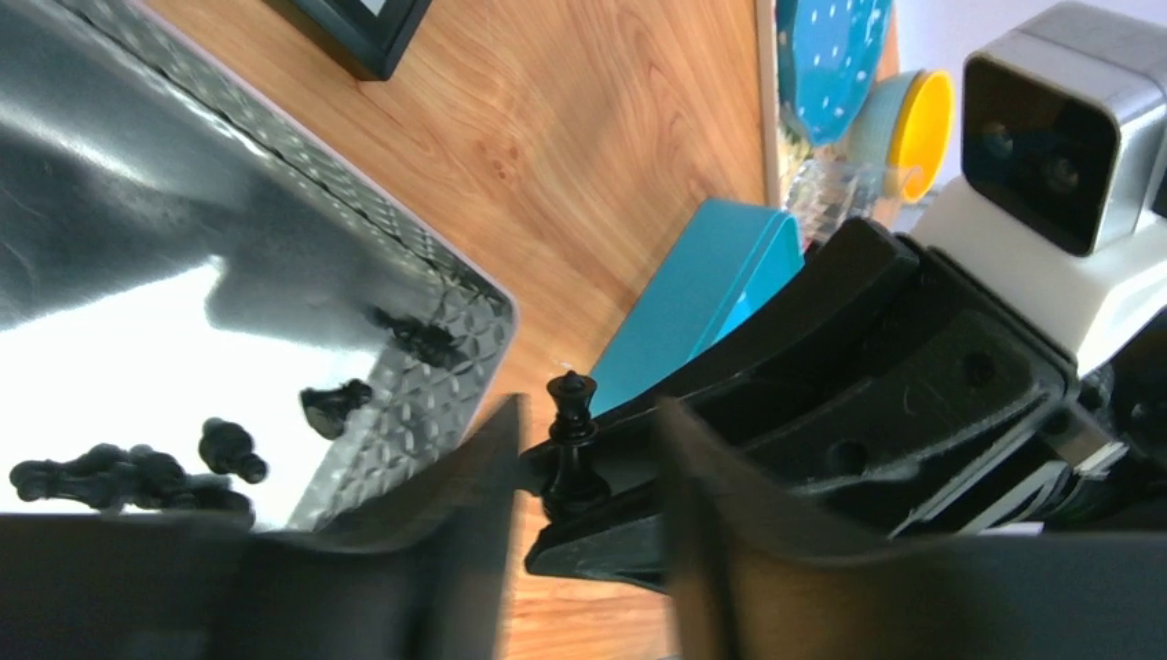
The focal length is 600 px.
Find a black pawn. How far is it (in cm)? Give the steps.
Pixel: (229, 457)
Edges: (228, 474), (241, 428)
Size in the image = √((241 − 228)² + (474 − 428)²) = 48 px
True size ≈ 1.5 cm
Depth = focal length × true size / size in the image = 600 × 1.5 / 48 = 18.8 cm
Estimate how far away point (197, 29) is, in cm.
16.1
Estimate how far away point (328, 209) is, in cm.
20.2
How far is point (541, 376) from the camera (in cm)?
32.5
